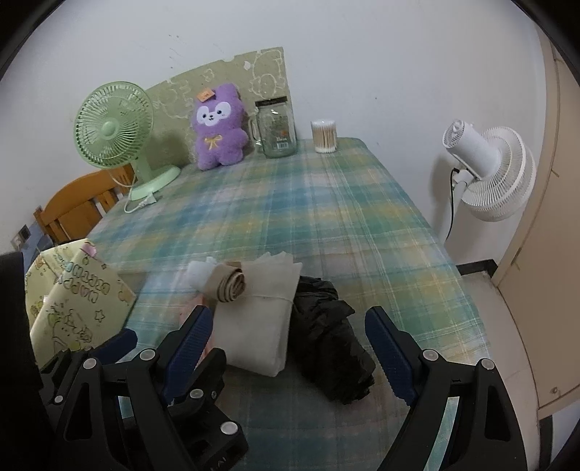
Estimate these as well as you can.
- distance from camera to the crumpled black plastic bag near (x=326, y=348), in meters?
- Roughly 0.129 meters
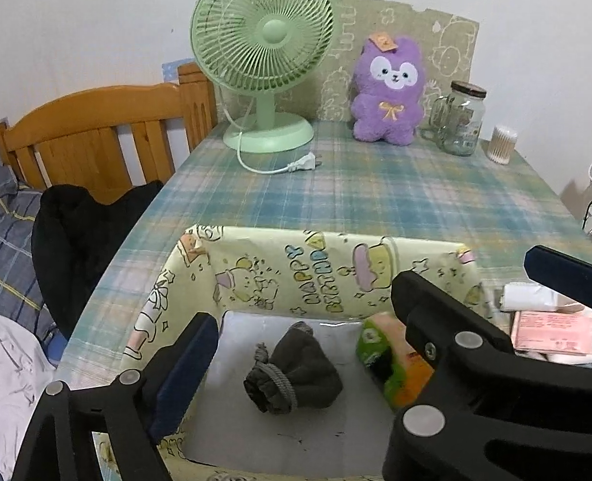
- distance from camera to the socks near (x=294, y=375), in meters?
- Roughly 0.173 meters
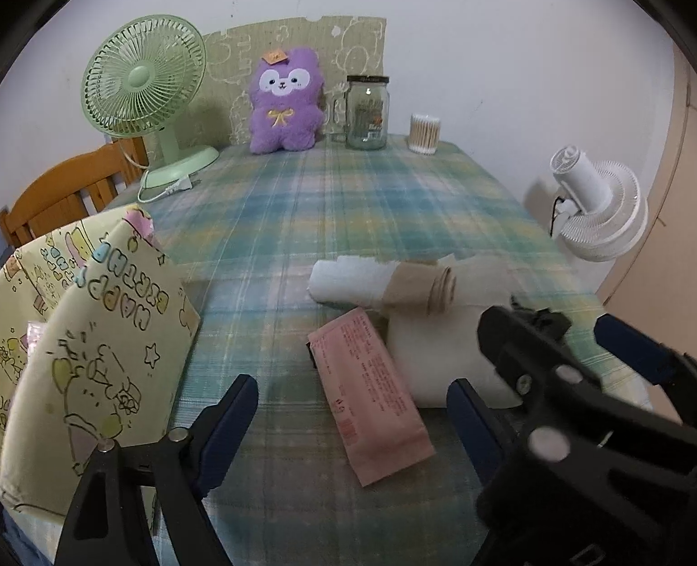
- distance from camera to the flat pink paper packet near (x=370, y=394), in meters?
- Roughly 0.127 meters
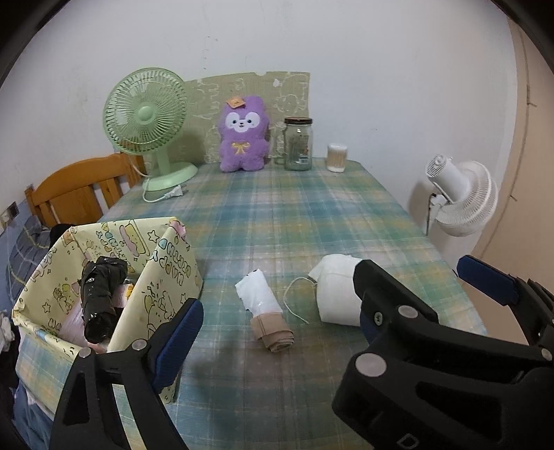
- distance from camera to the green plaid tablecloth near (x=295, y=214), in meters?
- Roughly 0.378 meters
